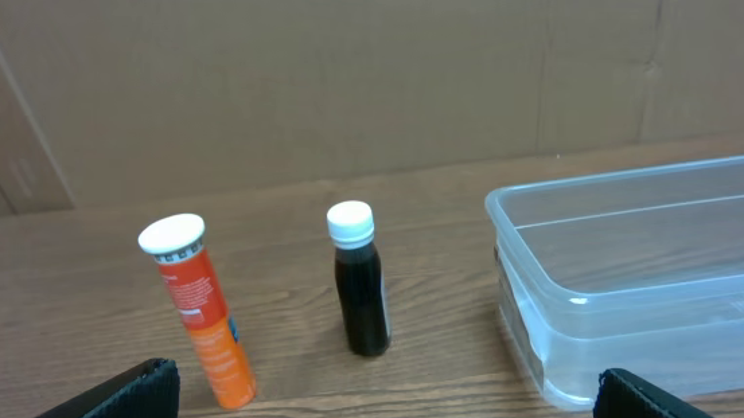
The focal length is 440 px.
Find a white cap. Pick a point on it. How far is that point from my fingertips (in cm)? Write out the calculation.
Where the fingertips would meet: pixel (382, 385), depth: about 9.5 cm
White cap: pixel (351, 225), depth: about 27.2 cm
Forward = object depth - fingertip depth = 27.2 - 9.5 = 17.7 cm
Right of the fingertips: about -2.1 cm
Down from the fingertips: about -3.7 cm
Total distance = sqrt(forward^2 + right^2 + down^2) = sqrt(17.7^2 + (-2.1)^2 + (-3.7)^2) = 18.2 cm
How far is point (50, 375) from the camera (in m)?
0.338
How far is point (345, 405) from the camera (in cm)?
28.6
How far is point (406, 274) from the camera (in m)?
0.403
